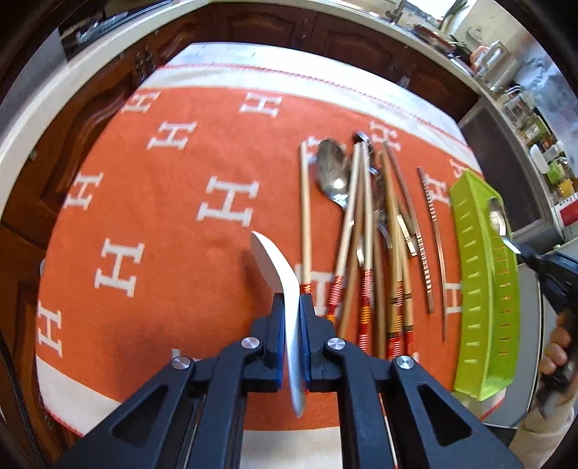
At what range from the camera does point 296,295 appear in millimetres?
117

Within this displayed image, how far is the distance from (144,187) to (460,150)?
53.7 centimetres

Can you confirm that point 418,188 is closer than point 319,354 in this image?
No

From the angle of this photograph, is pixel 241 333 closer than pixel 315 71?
Yes

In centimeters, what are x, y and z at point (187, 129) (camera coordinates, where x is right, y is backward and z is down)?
(-11.1, -20.4, -12.8)

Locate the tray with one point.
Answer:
[480,274]

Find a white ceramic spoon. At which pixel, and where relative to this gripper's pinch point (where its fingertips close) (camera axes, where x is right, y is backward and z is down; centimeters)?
(280,274), offset (-0.4, 0.6, -1.8)

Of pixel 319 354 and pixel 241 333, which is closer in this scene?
pixel 319 354

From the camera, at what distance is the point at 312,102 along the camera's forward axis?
258 mm

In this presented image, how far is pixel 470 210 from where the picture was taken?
21.3cm

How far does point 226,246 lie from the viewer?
0.567ft

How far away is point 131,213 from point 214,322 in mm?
123

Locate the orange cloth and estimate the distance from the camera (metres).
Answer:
(162, 224), 0.167 metres

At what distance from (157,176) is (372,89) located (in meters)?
0.392

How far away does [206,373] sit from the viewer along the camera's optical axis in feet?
0.211

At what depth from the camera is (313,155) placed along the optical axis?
0.730ft

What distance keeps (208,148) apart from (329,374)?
0.217 metres

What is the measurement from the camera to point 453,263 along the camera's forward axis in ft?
0.720

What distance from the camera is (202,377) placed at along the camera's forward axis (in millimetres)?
63

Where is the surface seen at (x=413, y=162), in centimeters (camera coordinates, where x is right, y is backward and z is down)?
(17.6, -26.1, -11.6)

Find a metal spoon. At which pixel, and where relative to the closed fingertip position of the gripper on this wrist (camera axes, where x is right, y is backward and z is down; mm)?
(332, 172), offset (43, -70, -103)
